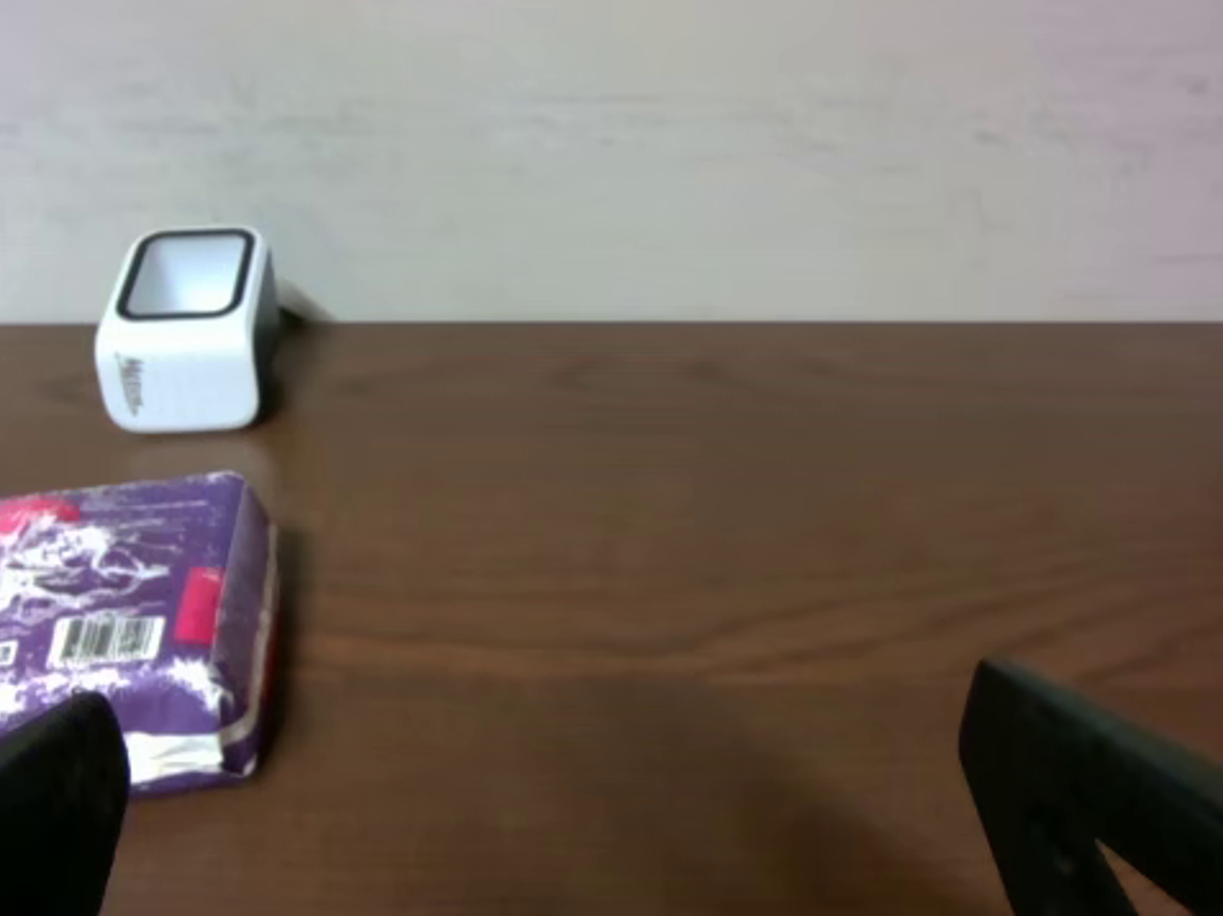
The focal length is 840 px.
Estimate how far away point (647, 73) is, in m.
0.520
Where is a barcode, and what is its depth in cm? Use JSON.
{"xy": [106, 637], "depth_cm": 25.7}
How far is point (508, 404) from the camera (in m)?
0.503
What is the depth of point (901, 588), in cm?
35.4
